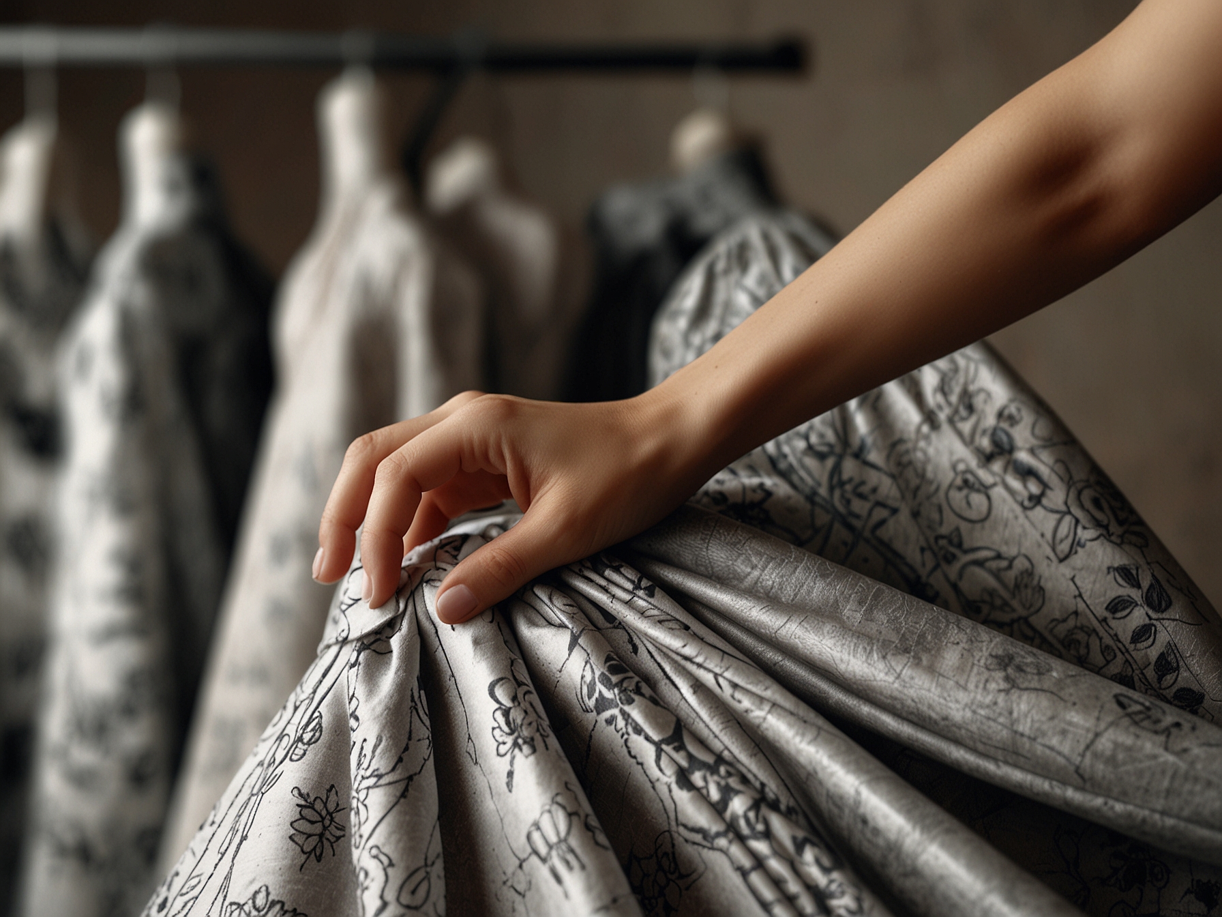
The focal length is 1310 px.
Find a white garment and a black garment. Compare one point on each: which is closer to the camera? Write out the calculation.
White garment: pixel (326, 395), depth ~ 135.9 cm
Black garment: pixel (652, 260), depth ~ 151.6 cm
Compare the depths: 135.9 < 151.6
Closer: white garment
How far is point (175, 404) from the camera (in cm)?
144.2
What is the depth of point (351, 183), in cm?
152.7
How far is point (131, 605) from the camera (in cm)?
137.6
